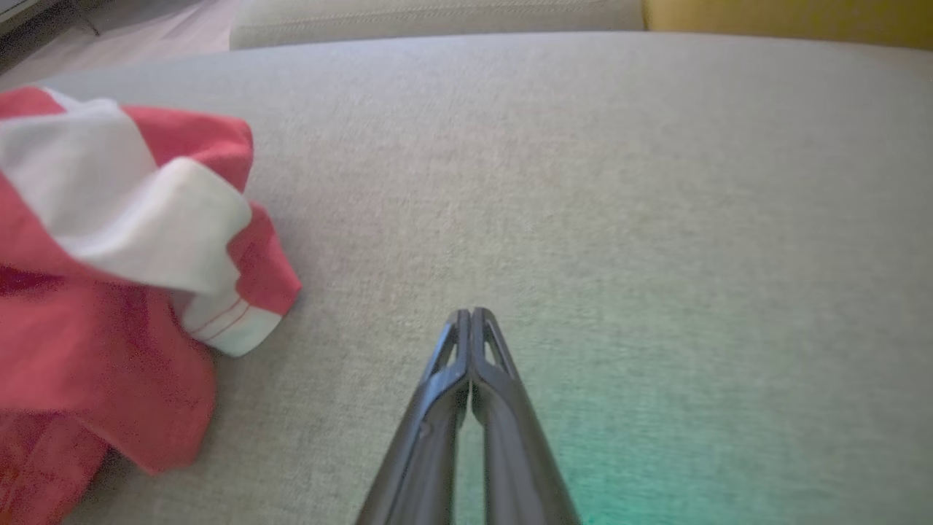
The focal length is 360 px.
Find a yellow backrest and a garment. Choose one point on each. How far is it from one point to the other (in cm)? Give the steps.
Yellow backrest: pixel (798, 20), depth ~ 33.8 cm
Garment: pixel (147, 274), depth ~ 8.9 cm
Offset across the image ~ 49.7 cm
Depth offset = 33.8 - 8.9 = 24.9 cm
Distance = sqrt(offset across the image**2 + depth offset**2) = sqrt(49.7**2 + 24.9**2) = 55.6 cm
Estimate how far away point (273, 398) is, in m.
0.125
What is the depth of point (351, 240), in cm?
15.6
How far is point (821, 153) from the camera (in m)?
0.165
